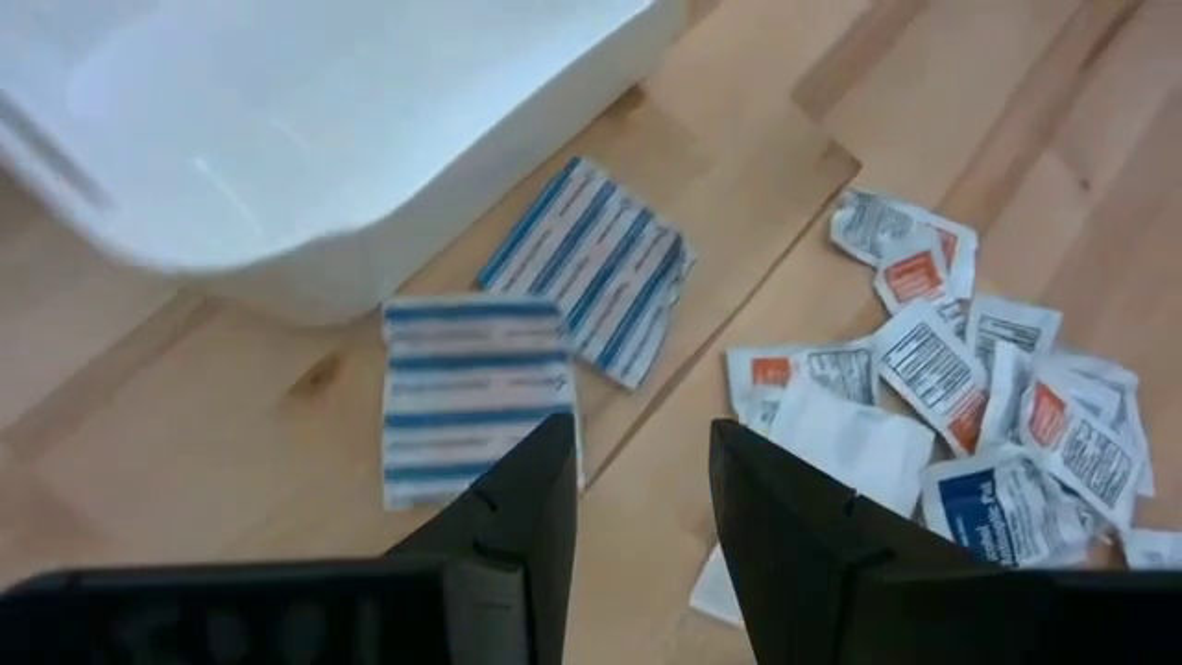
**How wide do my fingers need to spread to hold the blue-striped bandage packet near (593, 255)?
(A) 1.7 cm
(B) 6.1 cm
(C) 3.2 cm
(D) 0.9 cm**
(B) 6.1 cm

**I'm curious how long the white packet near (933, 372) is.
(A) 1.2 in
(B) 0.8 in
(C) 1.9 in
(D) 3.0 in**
(C) 1.9 in

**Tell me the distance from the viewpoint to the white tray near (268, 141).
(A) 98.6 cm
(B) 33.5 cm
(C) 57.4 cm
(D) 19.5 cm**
(D) 19.5 cm

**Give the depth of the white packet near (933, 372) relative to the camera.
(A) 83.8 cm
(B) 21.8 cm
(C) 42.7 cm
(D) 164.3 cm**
(B) 21.8 cm

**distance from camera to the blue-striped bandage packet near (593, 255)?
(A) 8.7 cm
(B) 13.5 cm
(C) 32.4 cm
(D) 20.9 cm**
(D) 20.9 cm

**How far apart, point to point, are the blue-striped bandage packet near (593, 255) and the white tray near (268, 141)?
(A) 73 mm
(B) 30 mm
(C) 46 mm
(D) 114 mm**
(D) 114 mm

